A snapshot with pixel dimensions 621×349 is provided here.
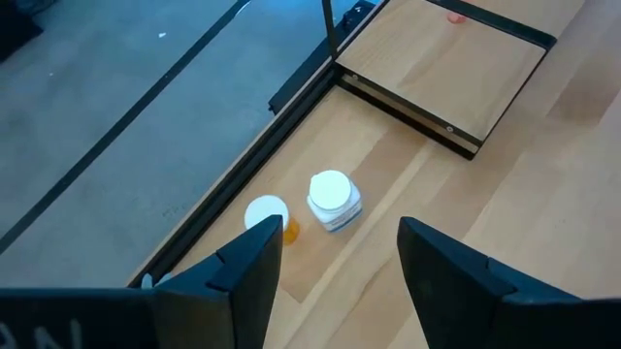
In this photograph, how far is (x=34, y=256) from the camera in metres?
1.41

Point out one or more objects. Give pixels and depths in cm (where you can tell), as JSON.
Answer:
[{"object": "white cap", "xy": [267, 211]}, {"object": "white bottle", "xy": [334, 202], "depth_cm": 28.8}]

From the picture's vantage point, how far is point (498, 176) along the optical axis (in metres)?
0.35

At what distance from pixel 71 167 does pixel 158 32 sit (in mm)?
885

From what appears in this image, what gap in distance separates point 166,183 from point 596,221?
145.6 cm

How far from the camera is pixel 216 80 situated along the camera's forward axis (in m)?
1.59

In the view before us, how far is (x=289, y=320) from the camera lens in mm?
336

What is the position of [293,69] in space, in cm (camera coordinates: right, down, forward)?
(-9.7, -53.0, 153.3)

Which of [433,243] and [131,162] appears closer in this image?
[433,243]

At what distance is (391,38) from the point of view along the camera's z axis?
0.39 metres

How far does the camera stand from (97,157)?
1.55 meters

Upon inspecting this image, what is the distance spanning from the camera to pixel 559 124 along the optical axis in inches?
14.15

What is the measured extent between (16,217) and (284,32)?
1.61m

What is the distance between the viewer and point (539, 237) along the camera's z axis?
1.054ft

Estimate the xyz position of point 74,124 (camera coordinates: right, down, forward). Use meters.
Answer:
(-1.274, -0.283, 1.655)

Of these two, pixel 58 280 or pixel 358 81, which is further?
pixel 58 280

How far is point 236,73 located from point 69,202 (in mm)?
1014

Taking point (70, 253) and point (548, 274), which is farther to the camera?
point (70, 253)
